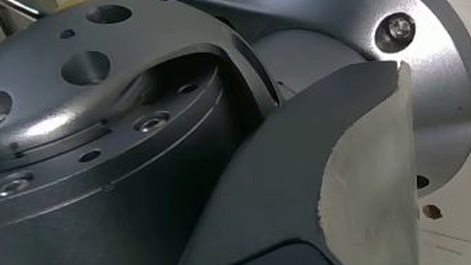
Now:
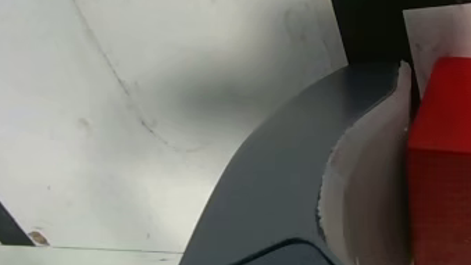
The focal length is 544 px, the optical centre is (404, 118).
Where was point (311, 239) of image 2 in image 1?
on the gripper
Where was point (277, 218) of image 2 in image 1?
on the gripper
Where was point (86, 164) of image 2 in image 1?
out of view
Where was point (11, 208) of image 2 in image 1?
out of view
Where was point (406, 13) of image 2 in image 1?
out of view
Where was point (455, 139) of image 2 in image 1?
out of view
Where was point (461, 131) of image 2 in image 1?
out of view
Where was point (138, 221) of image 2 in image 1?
out of view
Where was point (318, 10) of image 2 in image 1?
out of view
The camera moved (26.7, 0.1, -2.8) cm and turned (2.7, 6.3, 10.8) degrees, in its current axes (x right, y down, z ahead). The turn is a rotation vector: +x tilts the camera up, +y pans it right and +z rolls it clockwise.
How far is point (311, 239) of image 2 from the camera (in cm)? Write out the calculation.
Same point in image 1: it moves with the camera, so can't triangulate
Depth: about 7.5 cm
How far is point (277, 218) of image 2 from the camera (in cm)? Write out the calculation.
Same point in image 1: it moves with the camera, so can't triangulate
Depth: about 8.0 cm
